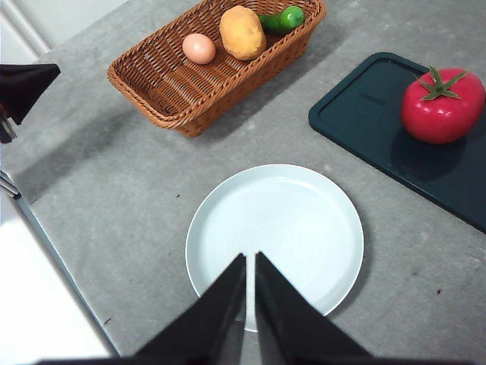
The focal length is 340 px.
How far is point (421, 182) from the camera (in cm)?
37.0
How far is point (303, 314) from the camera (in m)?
0.080
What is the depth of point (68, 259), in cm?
42.0
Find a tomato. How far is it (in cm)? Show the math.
Position in the image: (442, 106)
Opposite edges: (442, 143), (444, 69)
Apparent span = sqrt((444 - 442)^2 + (143 - 69)^2) = 74 px
True span ≈ 7.9 cm
Depth = focal length * true span / apparent span = 340 * 7.9 / 74 = 36.3 cm
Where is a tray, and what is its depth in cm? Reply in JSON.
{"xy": [380, 114], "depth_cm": 43.3}
